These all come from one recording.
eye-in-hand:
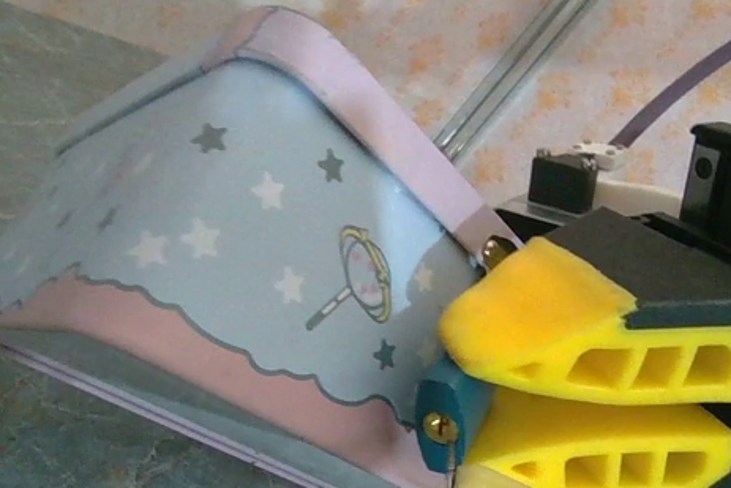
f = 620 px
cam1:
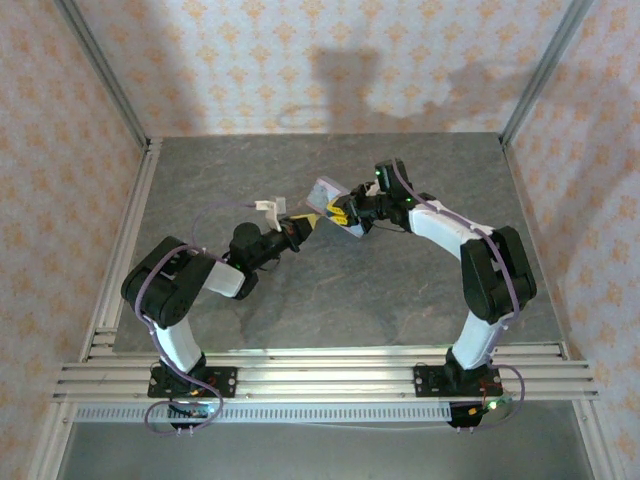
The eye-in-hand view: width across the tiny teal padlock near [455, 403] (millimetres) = 14
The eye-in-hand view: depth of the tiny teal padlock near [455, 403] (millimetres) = 123
